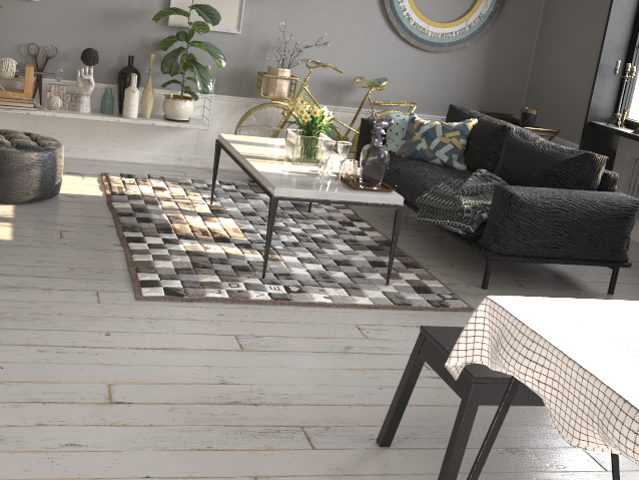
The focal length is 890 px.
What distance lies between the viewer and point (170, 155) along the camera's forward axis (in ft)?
22.9

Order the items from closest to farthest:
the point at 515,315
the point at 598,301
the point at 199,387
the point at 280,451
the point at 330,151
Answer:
the point at 515,315, the point at 598,301, the point at 280,451, the point at 199,387, the point at 330,151

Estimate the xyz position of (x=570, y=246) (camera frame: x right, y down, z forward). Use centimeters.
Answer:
(139, 3, 508)

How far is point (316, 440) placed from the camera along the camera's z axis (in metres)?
3.12

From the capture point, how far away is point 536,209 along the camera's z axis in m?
4.93

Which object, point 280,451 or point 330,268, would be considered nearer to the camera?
point 280,451

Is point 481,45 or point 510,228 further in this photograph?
point 481,45

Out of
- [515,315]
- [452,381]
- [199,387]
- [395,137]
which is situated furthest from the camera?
[395,137]

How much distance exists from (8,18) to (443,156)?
3.33m

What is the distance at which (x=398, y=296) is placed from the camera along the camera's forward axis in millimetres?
4685

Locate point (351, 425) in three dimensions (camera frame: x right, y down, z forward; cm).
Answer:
(11, 67, 326)

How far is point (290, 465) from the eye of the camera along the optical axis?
9.61 ft

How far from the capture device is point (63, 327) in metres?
3.67

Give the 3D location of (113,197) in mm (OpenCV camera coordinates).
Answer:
(-1347, -274, 5712)

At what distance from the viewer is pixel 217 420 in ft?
10.3

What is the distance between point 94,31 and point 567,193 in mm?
3653

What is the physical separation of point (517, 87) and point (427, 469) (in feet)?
17.5

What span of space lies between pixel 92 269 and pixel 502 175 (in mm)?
2821

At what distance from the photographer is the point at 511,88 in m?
7.75

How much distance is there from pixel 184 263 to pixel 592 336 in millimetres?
2785

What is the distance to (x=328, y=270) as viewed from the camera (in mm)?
4938

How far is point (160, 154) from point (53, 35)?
4.06 feet

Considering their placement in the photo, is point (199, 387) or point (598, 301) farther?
point (199, 387)
